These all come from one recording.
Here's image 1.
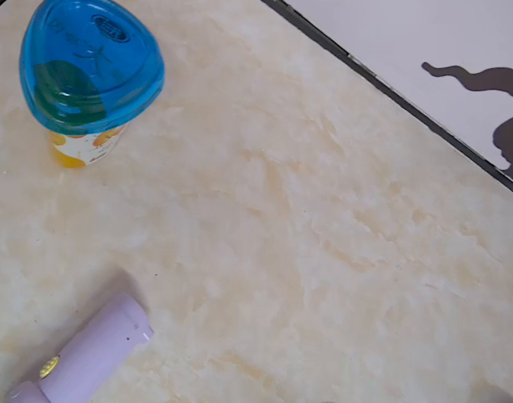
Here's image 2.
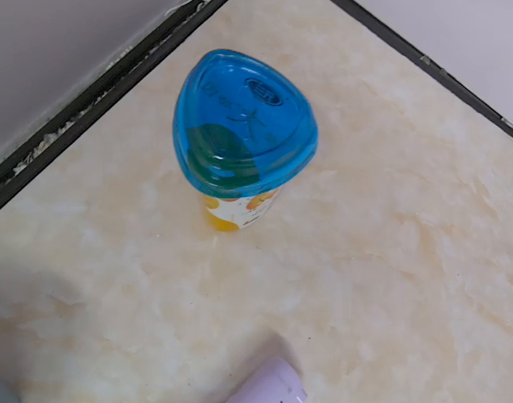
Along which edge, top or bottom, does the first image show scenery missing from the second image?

bottom

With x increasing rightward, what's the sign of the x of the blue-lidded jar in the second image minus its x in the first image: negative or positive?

positive

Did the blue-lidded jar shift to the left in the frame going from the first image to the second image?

no

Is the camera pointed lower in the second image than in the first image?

no

